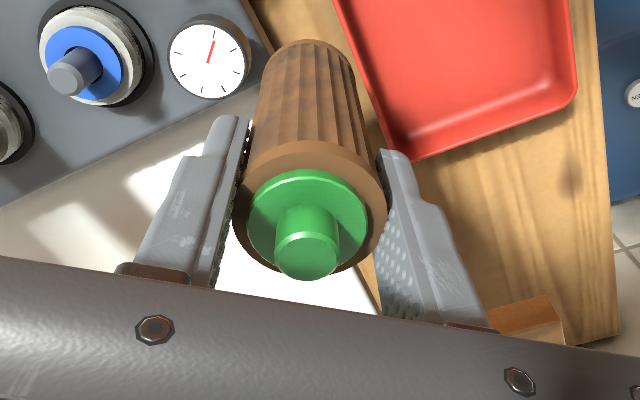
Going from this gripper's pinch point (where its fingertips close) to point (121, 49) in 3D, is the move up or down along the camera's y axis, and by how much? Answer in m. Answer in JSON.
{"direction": "up", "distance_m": 0.061}

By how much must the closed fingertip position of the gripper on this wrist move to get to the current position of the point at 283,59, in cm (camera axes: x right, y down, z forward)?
(-1.1, -4.3, 3.2)

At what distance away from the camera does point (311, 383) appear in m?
0.057

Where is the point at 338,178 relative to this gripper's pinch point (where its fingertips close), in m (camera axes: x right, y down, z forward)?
(0.008, 0.008, -0.037)

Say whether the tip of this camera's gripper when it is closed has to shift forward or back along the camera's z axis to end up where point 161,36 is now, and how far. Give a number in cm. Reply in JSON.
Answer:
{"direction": "forward", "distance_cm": 8.7}

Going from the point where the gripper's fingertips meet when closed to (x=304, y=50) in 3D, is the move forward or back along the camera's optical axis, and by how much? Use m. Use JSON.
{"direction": "forward", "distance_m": 0.032}

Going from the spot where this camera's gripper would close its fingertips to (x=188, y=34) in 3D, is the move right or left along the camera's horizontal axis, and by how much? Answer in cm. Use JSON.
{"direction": "left", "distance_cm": 5.6}

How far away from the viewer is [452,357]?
0.066m

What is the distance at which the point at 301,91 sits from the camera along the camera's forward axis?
0.481 feet

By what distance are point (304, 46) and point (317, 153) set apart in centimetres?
9.2

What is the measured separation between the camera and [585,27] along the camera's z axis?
26.8cm

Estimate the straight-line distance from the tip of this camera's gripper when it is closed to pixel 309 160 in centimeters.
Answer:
3.9

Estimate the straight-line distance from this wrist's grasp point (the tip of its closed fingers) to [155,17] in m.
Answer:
0.139

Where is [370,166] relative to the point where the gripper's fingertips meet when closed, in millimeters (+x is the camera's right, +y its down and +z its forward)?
(17, 5, -31)

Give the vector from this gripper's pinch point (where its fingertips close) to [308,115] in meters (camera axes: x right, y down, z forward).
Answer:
(0.000, -0.011, -0.020)

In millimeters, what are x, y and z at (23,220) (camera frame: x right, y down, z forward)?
(-220, 15, 341)

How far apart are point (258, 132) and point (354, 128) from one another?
1.14 inches

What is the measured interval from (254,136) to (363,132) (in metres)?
0.035

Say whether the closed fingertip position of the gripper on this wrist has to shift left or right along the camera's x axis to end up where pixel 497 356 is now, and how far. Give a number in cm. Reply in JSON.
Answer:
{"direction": "right", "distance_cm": 3.0}

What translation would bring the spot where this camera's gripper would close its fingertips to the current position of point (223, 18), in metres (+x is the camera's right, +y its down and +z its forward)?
(-0.041, -0.071, 0.062)
